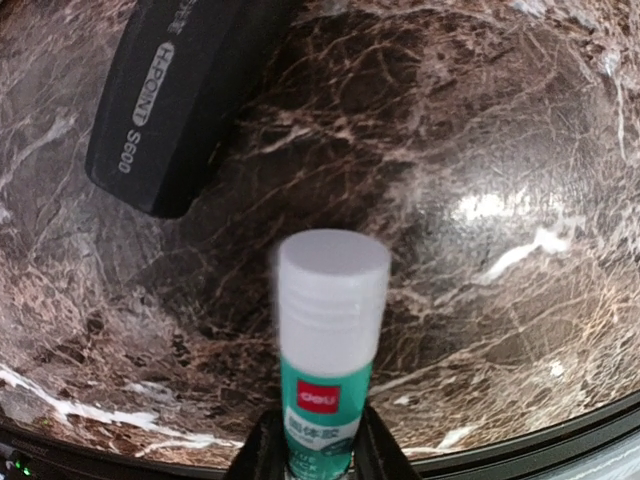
What's the distance between the spot at pixel (x=32, y=209) and the spot at pixel (x=58, y=29), in centimetres? Digits only.
4.6
Give the depth of the spot at pixel (x=596, y=250) relative to the camera. Give it in centimetres. Digits only.
6.9
Can you tell how far the spot at pixel (x=43, y=218) is from the camera, in centimetres? Digits only.
7.0
Depth to the spot at pixel (x=58, y=29), please. Give it in centimetres. Digits only.
5.1
